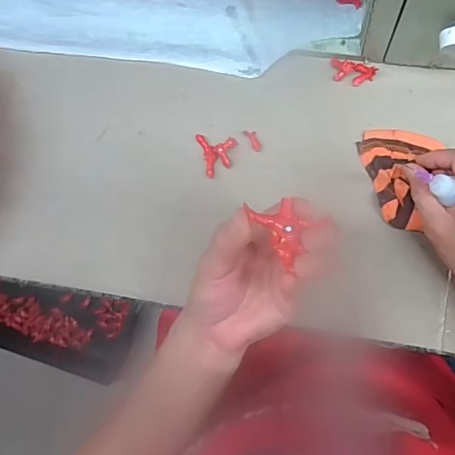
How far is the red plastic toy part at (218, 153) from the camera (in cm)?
40.2
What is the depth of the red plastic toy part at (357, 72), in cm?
39.8
